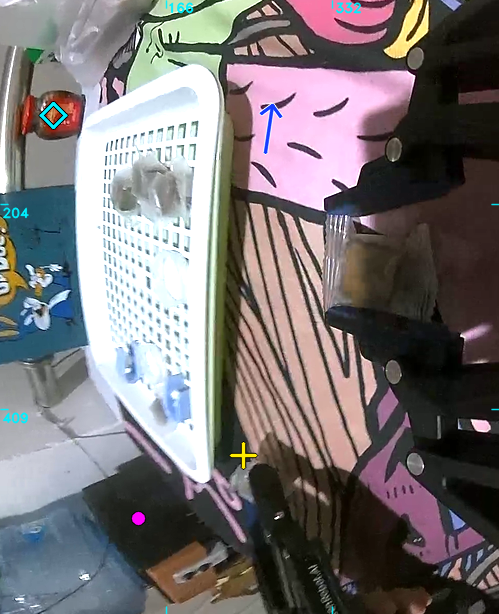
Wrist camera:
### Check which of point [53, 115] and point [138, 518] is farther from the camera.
Point [138, 518].

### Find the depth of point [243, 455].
About 252 mm.

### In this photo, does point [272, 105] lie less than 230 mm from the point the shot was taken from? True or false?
True.

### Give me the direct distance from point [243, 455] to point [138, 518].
About 362 mm.

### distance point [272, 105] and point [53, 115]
About 403 mm.

